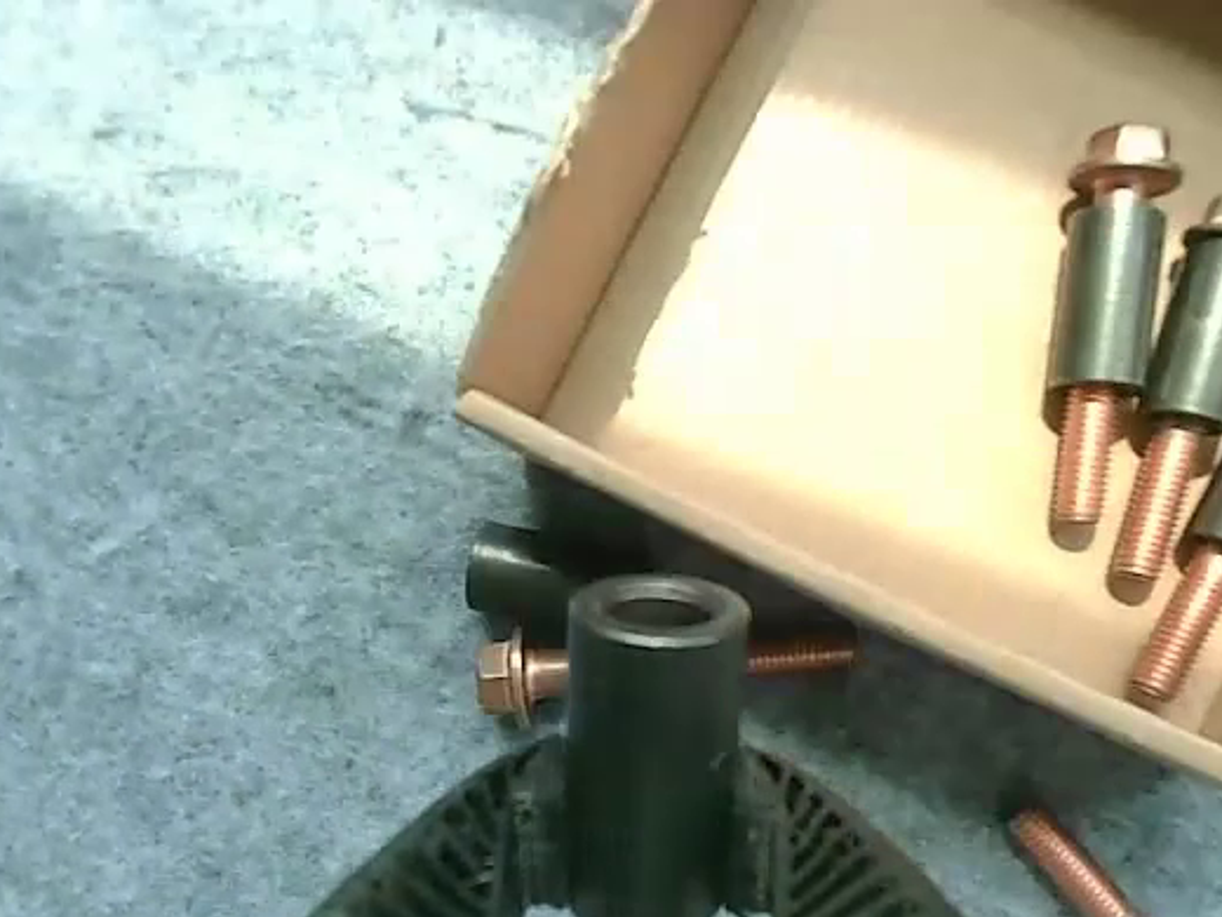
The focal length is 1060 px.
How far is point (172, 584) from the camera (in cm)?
22.4
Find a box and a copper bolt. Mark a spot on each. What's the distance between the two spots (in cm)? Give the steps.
Box: pixel (767, 311), depth ≈ 21.8 cm
Copper bolt: pixel (1164, 476), depth ≈ 20.3 cm
Gap in the image plane ≈ 8.3 cm
Depth gap = 21.8 − 20.3 = 1.5 cm
Total distance = √(gap in the image plane² + depth gap²) = √(8.3² + 1.5²) = 8.4 cm
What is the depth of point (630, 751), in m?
0.107
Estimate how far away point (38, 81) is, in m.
0.229
